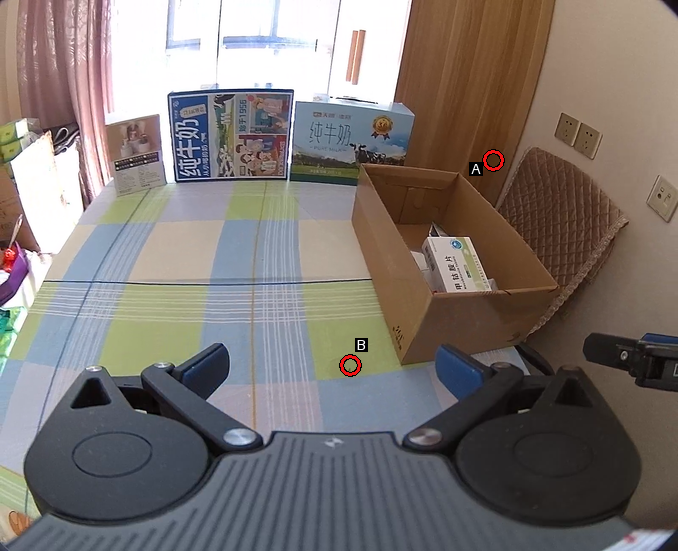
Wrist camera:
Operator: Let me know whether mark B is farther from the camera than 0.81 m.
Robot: no
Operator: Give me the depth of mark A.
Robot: From the viewpoint of this photo, mark A is 0.928 m away.
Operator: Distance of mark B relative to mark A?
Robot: Straight-line distance, mark A to mark B: 0.896 m.
